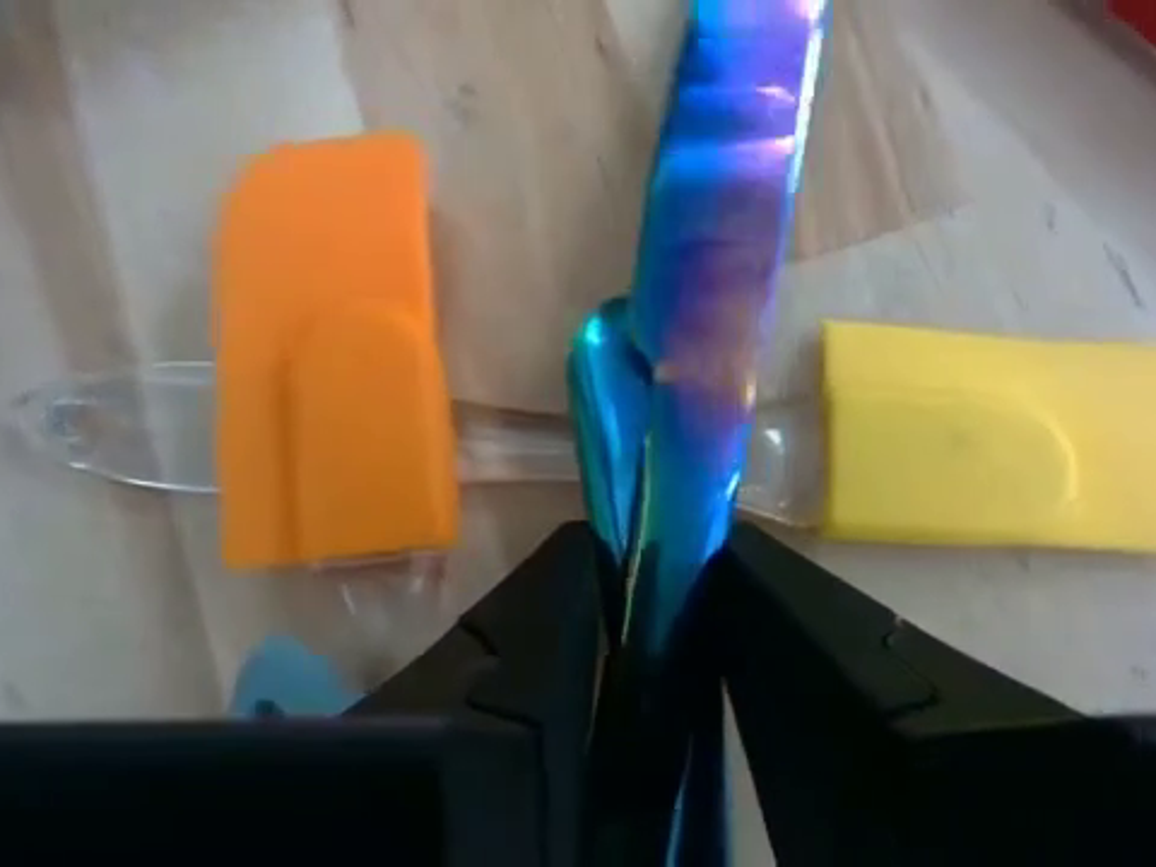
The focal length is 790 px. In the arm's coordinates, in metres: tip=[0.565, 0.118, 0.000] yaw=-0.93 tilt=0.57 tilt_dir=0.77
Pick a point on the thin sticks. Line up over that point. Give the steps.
Thin sticks: at (663, 516)
Spot straight below the gripper: (677, 568)
Offset right in the picture ≈ -0.002 m
Offset up in the picture ≈ 0.005 m
Picture right, in the arm's axes = (cos(yaw), sin(yaw)) = (cos(-0.93), sin(-0.93)) = (0.598, -0.802)
Picture up, in the arm's axes = (-sin(yaw), cos(yaw)) = (0.802, 0.598)
Move = offset right × picture right + offset up × picture up = -0.002 × (0.598, -0.802) + 0.005 × (0.802, 0.598) = (0.003, 0.005) m
Target = tip + move = (0.565, 0.118) + (0.003, 0.005) = (0.568, 0.123) m
Length of the move = √(0.003² + 0.005²) = 0.006 m
Lined up already (within 0.02 m)? 0.006 < 0.02, so yes
